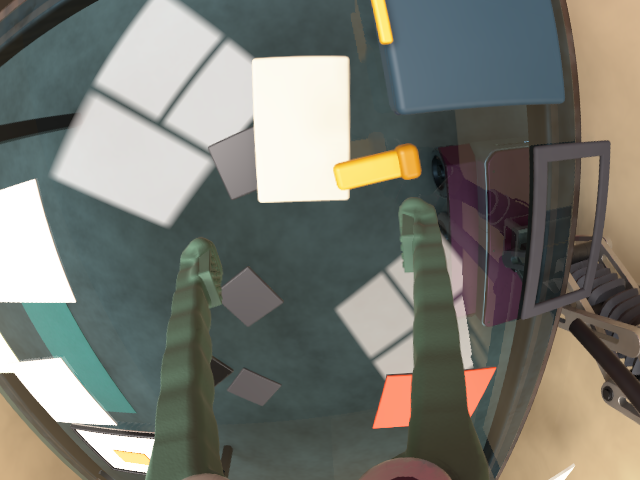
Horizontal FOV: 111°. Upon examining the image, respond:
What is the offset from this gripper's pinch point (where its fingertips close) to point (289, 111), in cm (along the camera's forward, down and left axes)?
(11.1, -11.6, 2.1)

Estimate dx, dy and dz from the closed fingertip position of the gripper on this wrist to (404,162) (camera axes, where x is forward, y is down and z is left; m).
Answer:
(0.070, -0.059, -0.072)

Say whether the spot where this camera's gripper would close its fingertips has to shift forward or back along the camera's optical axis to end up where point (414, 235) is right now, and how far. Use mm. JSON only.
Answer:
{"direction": "back", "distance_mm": 42}

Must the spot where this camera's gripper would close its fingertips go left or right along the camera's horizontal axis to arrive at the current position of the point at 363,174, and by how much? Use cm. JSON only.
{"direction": "right", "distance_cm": 4.0}

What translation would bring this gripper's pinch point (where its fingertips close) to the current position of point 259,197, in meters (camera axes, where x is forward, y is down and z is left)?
(0.140, -0.040, 0.052)

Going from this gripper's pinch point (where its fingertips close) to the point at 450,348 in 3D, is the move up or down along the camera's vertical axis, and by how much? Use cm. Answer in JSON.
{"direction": "down", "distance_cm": 2.8}

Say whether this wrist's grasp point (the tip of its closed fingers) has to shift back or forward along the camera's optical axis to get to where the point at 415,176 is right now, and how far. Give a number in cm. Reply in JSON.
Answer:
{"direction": "forward", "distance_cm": 7.6}

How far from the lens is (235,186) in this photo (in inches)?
12.48

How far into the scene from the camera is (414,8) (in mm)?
210

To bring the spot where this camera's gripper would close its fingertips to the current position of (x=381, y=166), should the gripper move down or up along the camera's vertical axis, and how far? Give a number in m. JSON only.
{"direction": "up", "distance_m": 0.056}

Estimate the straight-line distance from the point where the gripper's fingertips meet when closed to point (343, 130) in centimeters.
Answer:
15.9

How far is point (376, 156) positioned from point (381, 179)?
0.019 m

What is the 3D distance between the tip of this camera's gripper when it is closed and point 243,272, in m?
0.200

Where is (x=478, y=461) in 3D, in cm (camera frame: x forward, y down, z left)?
(4.4, 3.9, -2.8)

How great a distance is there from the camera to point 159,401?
0.233 ft

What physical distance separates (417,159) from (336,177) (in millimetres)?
65

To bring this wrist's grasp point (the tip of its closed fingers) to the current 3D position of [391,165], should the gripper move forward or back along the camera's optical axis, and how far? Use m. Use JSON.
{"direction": "forward", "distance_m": 0.075}

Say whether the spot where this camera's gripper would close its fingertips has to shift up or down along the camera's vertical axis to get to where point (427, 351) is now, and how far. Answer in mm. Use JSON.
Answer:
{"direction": "down", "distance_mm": 28}

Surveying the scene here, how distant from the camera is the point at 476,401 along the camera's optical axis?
464 mm
